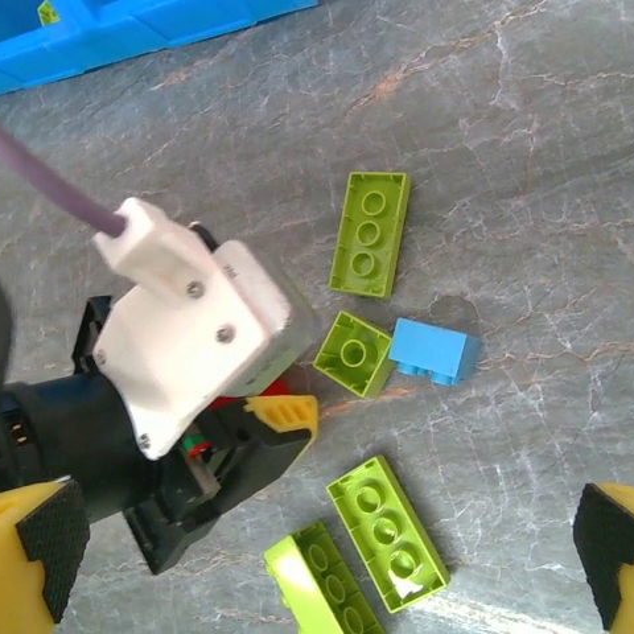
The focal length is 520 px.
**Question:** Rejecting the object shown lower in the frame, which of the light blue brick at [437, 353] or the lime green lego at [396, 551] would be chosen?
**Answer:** the light blue brick

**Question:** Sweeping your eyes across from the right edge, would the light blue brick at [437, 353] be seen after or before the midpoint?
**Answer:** before

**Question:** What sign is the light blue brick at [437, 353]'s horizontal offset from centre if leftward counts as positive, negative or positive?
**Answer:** negative

